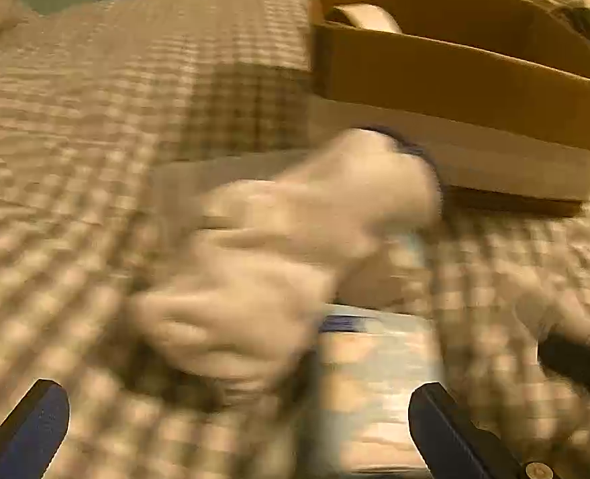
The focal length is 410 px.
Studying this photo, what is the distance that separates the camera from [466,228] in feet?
0.792

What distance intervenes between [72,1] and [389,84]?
55.67 inches

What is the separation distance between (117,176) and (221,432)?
17.8cm

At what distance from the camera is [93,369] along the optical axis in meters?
0.137

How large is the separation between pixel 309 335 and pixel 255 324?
0.030 metres

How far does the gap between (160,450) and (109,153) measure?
0.208 metres

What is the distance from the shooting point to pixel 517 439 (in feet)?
0.502

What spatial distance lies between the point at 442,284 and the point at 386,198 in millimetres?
78

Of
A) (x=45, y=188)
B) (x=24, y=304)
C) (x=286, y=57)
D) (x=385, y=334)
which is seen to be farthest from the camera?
(x=286, y=57)

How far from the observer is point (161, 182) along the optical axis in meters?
0.196

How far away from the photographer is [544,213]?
25.0cm

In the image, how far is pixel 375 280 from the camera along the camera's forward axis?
190 mm

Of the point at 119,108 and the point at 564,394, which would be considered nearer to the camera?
the point at 564,394

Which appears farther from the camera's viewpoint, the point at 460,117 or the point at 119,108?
the point at 119,108

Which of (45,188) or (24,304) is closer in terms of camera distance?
(24,304)

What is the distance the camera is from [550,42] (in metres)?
0.280

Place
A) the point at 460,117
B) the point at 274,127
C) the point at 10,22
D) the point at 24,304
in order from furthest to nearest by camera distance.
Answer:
the point at 10,22, the point at 274,127, the point at 460,117, the point at 24,304

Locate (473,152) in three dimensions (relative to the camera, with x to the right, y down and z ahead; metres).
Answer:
(0.103, -0.050, 0.217)

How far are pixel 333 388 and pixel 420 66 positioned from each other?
0.500 ft

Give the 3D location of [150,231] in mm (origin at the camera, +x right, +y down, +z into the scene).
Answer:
(-83, -5, 228)

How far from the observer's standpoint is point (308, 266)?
0.504 ft

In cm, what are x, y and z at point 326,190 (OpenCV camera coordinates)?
(1.2, -1.8, 15.4)

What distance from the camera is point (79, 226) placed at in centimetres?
20.7
